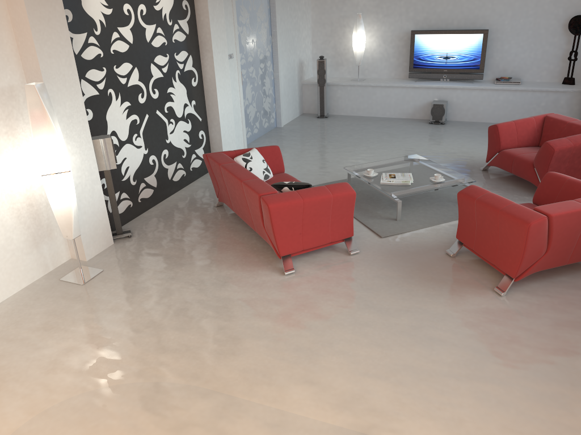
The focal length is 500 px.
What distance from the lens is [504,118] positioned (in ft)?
29.7

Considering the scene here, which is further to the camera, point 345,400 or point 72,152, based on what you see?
point 72,152

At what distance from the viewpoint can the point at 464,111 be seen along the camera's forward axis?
9258 mm

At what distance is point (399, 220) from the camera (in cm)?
553

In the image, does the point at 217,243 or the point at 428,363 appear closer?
the point at 428,363

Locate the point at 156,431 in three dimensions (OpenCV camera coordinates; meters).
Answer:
(-0.80, 1.29, 3.01)

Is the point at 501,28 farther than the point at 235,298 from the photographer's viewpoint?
Yes

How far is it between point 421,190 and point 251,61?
162 inches

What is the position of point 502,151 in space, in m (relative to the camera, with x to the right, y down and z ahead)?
(2.70, -0.84, 6.42)

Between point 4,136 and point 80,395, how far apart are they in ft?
7.54

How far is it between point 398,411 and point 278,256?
1947 mm

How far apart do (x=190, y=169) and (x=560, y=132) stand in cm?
479

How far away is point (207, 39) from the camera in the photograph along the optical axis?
6.60 meters

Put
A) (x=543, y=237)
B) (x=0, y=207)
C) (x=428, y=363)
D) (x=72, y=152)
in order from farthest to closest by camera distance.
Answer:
(x=72, y=152) → (x=0, y=207) → (x=543, y=237) → (x=428, y=363)

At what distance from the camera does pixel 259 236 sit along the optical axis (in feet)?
17.5

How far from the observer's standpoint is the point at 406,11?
31.2ft

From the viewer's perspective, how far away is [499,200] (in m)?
4.20

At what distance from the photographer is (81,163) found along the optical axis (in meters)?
4.78

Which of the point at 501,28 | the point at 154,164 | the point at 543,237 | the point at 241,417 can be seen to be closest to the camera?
the point at 241,417

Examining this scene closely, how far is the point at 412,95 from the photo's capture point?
31.2 ft

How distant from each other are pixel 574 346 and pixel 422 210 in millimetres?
2447

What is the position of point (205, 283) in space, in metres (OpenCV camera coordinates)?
(-0.77, 0.59, 4.53)

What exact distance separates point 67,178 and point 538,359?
154 inches
